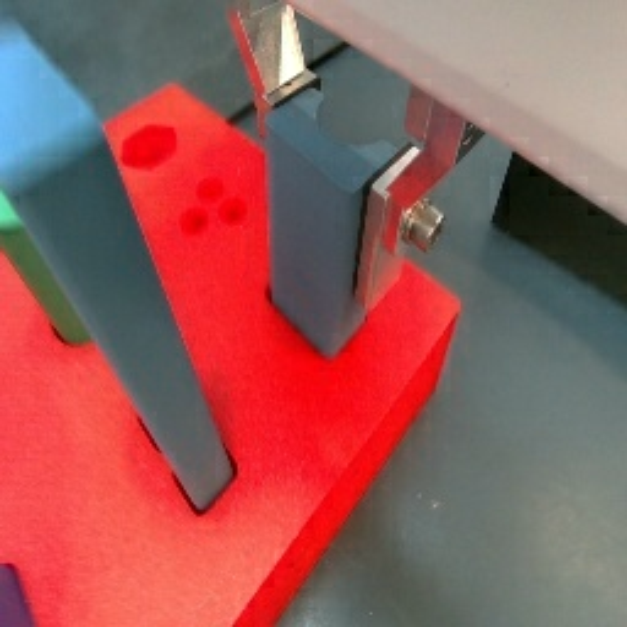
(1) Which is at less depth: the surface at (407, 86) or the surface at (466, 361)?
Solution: The surface at (466, 361).
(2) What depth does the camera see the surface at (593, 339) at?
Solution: 21.4 cm.
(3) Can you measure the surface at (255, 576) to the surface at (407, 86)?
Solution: 34.0 cm.
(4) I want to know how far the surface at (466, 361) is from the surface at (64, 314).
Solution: 19.5 cm.
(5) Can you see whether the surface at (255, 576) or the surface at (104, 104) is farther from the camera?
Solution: The surface at (104, 104).
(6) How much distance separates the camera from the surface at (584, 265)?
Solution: 22.8 cm.
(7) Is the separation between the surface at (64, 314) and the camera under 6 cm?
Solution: No.
